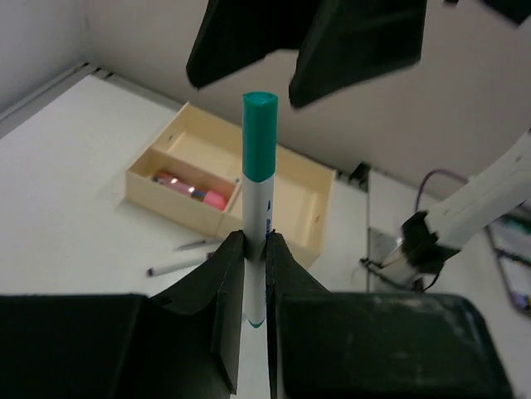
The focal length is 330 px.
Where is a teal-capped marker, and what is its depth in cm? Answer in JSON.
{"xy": [260, 105], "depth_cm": 10.6}
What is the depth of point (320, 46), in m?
0.132
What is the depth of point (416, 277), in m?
0.580
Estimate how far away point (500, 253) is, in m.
0.804
